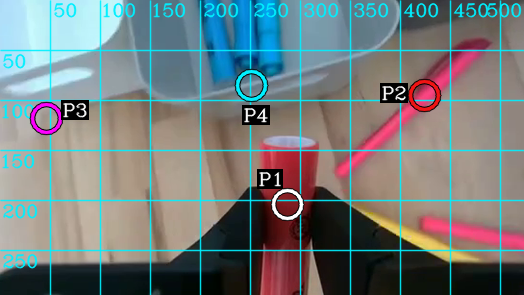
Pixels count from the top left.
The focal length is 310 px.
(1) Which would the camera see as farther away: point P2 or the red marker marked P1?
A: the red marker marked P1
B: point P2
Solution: B
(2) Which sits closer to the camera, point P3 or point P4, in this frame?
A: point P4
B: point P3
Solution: A
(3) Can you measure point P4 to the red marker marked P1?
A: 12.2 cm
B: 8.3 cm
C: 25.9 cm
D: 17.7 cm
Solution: B
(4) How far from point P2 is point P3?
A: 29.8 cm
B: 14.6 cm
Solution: A
